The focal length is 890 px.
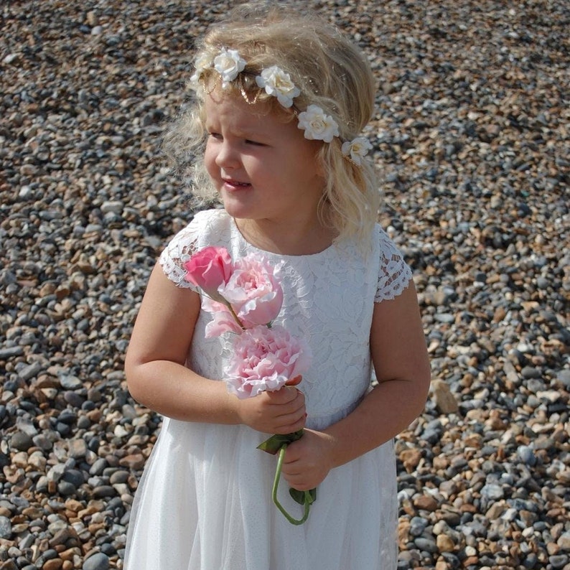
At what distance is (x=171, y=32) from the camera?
6.09m

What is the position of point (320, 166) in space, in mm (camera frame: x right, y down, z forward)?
(75, -251, 1873)

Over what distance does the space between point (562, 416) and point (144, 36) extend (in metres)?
3.91

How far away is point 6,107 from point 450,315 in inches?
116

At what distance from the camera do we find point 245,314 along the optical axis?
59.1 inches

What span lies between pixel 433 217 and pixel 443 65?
1.78 metres

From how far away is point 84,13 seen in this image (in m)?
6.19

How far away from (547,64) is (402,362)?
16.0ft

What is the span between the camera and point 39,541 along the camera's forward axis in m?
2.87

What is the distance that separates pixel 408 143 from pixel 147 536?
12.0ft

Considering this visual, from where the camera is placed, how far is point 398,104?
5590mm

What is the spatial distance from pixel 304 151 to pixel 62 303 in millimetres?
2375

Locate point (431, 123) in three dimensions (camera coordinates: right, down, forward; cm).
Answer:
(90, -99, 543)

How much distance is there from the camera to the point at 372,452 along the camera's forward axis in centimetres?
204

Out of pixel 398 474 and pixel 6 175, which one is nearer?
pixel 398 474

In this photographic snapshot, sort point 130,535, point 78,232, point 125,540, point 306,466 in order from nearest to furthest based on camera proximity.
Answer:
1. point 306,466
2. point 130,535
3. point 125,540
4. point 78,232

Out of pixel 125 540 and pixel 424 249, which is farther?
pixel 424 249

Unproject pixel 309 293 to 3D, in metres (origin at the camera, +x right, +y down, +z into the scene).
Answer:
(0.05, 0.02, 1.89)

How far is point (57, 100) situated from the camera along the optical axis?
210 inches

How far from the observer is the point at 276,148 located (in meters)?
1.79

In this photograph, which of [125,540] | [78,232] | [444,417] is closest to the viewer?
[125,540]

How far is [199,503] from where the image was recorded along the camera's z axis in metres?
1.90

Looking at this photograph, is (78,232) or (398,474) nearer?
(398,474)
